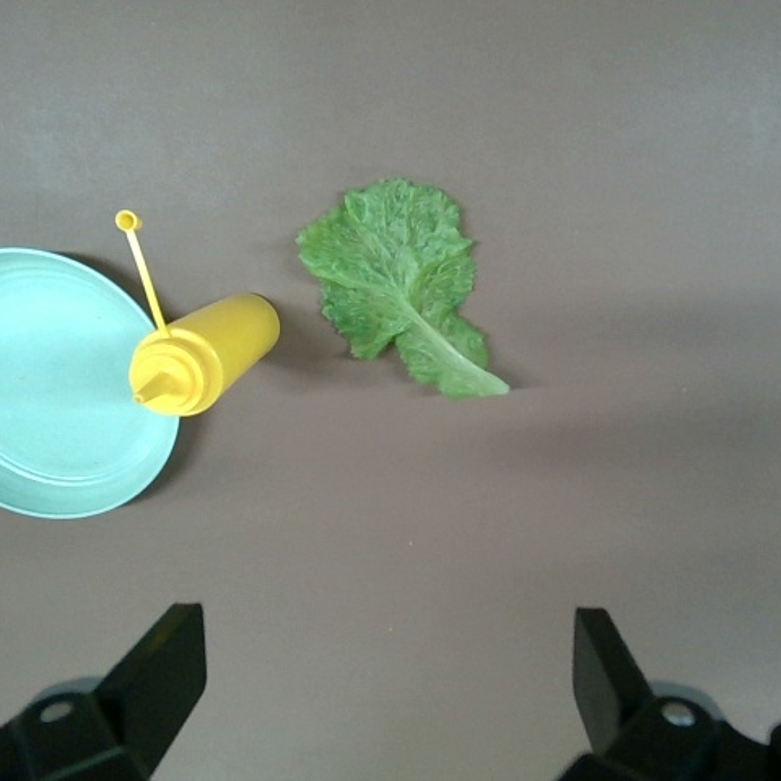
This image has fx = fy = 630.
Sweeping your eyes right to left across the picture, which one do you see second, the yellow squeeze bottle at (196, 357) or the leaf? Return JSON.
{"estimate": "the yellow squeeze bottle"}
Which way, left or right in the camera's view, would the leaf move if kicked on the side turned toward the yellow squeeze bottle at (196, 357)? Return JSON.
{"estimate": "right"}
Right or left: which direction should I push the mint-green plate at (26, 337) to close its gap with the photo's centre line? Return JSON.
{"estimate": "right"}
